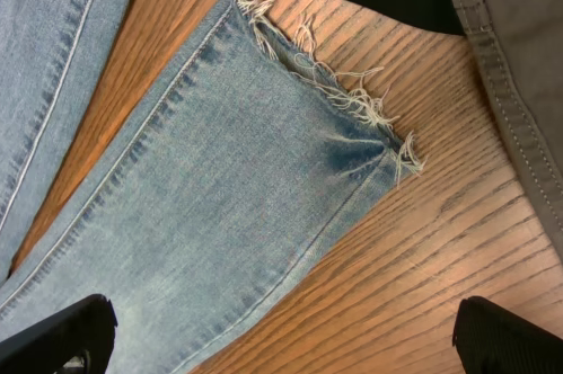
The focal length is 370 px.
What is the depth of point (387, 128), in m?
0.185
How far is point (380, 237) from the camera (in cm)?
21.3
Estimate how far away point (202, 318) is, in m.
0.295
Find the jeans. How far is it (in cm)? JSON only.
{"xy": [246, 166], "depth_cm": 22.0}
